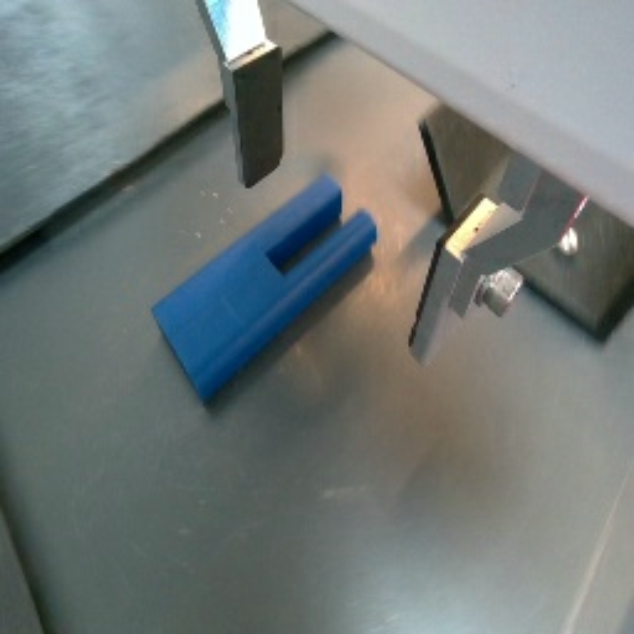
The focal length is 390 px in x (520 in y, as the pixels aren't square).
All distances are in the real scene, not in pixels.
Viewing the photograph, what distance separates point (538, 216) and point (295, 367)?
10.2 centimetres

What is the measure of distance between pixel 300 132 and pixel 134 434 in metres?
0.16

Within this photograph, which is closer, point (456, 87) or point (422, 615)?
point (456, 87)

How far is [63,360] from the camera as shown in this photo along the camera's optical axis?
0.554ft

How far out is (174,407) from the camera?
0.16m

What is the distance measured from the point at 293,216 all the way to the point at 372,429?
0.276 feet

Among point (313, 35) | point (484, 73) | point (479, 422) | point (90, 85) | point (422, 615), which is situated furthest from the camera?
point (313, 35)

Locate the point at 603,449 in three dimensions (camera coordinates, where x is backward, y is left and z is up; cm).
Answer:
(-14.7, -11.3, -3.7)

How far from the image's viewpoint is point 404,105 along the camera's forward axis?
9.98 inches

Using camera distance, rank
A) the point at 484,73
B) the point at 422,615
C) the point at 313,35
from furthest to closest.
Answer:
1. the point at 313,35
2. the point at 422,615
3. the point at 484,73

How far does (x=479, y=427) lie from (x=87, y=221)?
208 millimetres

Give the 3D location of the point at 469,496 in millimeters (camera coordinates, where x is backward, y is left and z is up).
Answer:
(-140, -58, -48)

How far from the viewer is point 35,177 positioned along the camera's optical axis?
195mm

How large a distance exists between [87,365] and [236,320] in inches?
2.70

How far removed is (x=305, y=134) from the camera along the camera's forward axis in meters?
0.24

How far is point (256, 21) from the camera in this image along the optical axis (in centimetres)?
12.5

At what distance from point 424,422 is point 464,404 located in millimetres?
18

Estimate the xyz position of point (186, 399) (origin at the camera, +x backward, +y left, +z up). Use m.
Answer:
(-0.160, 0.051, -0.025)

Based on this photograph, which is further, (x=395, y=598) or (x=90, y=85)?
(x=90, y=85)

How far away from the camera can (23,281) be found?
190 mm

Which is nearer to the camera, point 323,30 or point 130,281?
point 130,281

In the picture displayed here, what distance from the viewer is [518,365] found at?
16.4 cm

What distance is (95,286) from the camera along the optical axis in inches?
7.39
